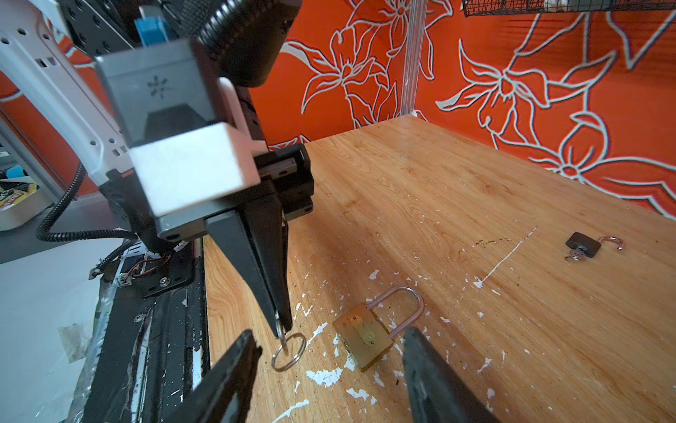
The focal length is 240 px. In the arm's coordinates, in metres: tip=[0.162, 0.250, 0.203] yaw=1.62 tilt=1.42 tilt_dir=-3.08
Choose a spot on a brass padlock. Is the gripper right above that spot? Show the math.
Brass padlock: pixel (361, 341)
Going straight down, the gripper lands: below the picture
Offset right in the picture ≈ 0.024 m
Offset up in the picture ≈ 0.085 m
Picture right, in the arm's axes = (cos(yaw), sin(yaw)) = (cos(1.62), sin(1.62)) = (-0.049, 0.999)
Picture up, in the arm's axes = (-sin(yaw), cos(yaw)) = (-0.999, -0.049)
Move = offset right × picture right + offset up × picture up = 0.024 × (-0.049, 0.999) + 0.085 × (-0.999, -0.049) = (-0.086, 0.020) m
Goal = tip + move = (0.162, 0.250) + (-0.086, 0.020) = (0.076, 0.270) m
Length of the move = √((-0.086)² + 0.020²) = 0.088 m
Lined up (within 0.02 m)? 0.088 ≥ 0.02, so no
